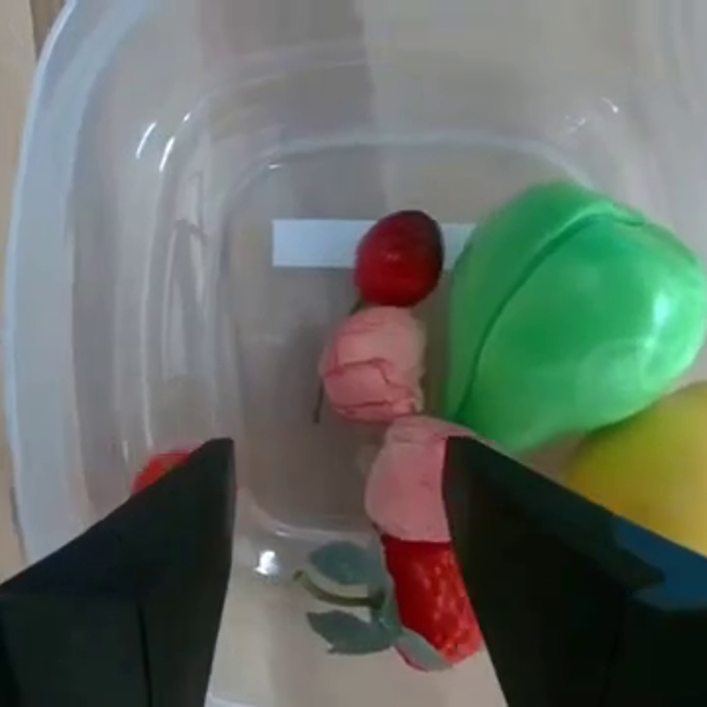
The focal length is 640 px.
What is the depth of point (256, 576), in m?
0.162
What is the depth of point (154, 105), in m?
0.162
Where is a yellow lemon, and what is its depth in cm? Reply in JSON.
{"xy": [678, 468], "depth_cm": 12.2}
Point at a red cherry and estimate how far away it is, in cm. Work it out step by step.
Pixel: (399, 262)
Endpoints: (398, 213), (398, 305)
Apparent size = 305 - 213 = 92 px
Real size ≈ 2.1 cm
Distance = focal length · real size / apparent size = 640 · 2.1 / 92 = 14.6 cm
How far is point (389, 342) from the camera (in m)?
0.132
